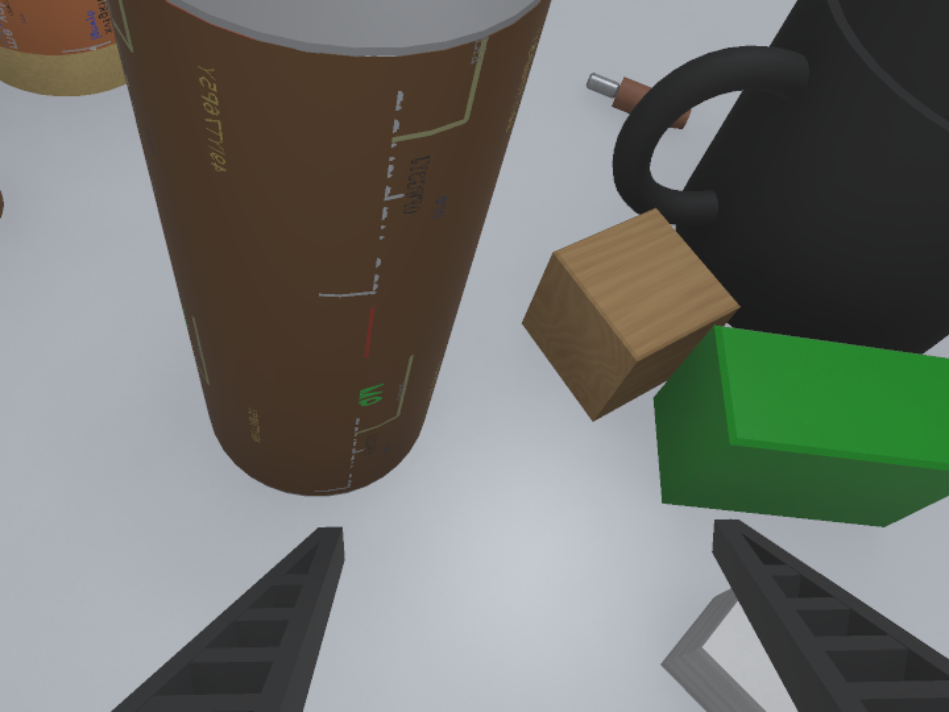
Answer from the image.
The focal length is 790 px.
In the wrist camera image, what side-to-side and up-down translation aligns the tool tip with the cube at (x=624, y=311)? Reply in plain English. Needs 1.0 in right and 1.5 in up to point at the cube at (x=624, y=311).
What distance is the cube at (x=624, y=311) from the camera at? Answer in a sentence. It's 7.3 in away.
Please give the three-axis offset from the jaws to the block at (x=804, y=429). Answer in a sentence. That's 2.4 in right, 0.6 in up and 0.7 in forward.
Move the jaws to point at the spot at (x=886, y=578): how far each way? Answer in a sentence. Shift 3.8 in right and 1.3 in down.
By how much, and which way, is the plug at (x=626, y=94) off to the side of the gripper? Tell me briefly. Best guess: 1.6 in right.
Is the can at (x=323, y=207) less than 1.6 in from where the fingers end? True or false? False
What translation of the gripper, in its own frame, lands the fingertips on the block at (x=726, y=662)? Tell me briefly. 1.6 in right, 1.0 in down and 0.2 in back.
